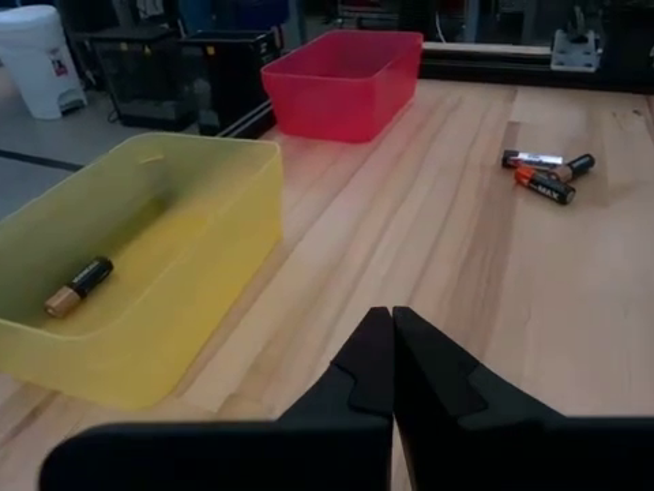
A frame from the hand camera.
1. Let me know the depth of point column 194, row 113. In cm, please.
Its depth is about 270.0 centimeters.
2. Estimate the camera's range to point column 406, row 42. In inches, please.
Depth: 20.7 inches.
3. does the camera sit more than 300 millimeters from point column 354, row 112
Yes
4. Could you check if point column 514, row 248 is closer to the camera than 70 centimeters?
Yes
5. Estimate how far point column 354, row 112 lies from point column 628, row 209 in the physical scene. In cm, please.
approx 25.0 centimeters
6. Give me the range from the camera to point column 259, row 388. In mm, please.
Estimated at 231 millimeters.
